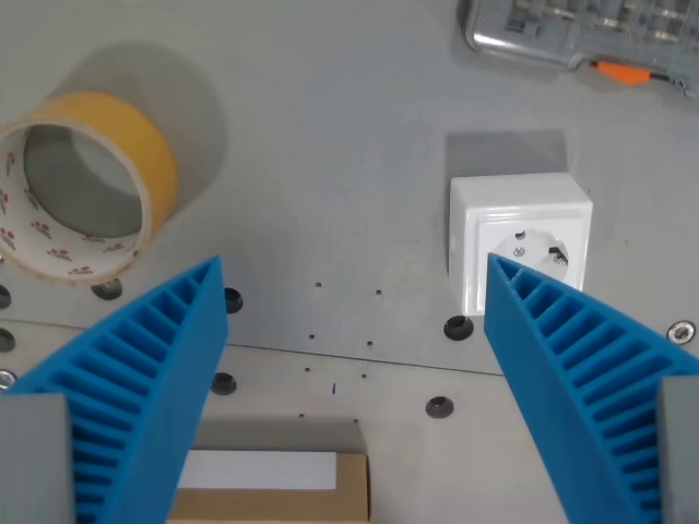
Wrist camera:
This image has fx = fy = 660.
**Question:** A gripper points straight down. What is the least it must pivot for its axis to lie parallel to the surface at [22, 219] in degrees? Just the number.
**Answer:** 2

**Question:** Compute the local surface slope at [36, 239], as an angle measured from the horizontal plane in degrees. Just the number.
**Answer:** 89

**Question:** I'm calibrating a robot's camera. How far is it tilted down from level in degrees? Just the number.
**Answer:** 64

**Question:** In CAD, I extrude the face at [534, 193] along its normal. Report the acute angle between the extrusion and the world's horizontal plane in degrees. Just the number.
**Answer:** 0

